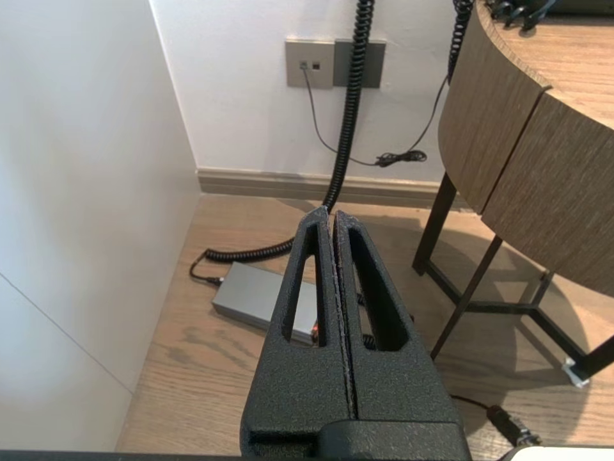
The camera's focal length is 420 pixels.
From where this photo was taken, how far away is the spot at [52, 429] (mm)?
About 507 millimeters.
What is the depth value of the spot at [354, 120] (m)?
About 0.758 meters.
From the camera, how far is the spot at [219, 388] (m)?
About 0.720 meters.
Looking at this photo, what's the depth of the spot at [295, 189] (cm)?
About 98.2 centimeters.
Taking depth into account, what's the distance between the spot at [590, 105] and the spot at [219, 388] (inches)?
About 26.0 inches.
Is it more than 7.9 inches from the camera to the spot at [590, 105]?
Yes.
